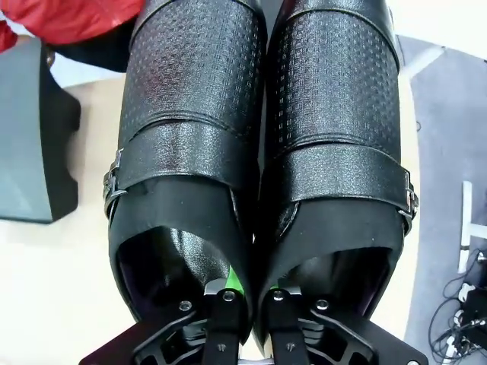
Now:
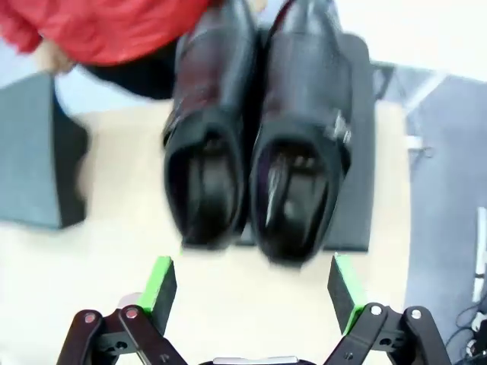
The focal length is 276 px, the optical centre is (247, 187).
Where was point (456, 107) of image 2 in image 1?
[443, 82]
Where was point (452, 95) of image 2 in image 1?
[438, 70]
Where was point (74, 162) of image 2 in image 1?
[64, 140]
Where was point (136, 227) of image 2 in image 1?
hidden
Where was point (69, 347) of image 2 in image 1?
on the gripper
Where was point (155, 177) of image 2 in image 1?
hidden
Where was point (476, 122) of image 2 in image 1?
[462, 97]
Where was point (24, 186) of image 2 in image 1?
[9, 172]
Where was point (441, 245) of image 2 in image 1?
[428, 217]
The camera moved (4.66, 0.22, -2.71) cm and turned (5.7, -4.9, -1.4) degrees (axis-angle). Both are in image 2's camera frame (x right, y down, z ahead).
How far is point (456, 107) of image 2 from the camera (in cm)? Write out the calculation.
Same point in image 1: (443, 82)
Lens distortion: too large to triangulate
Depth ~ 114.1 cm
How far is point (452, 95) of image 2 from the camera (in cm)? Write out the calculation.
Same point in image 1: (438, 70)
Lens distortion: too large to triangulate
Depth ~ 115.0 cm
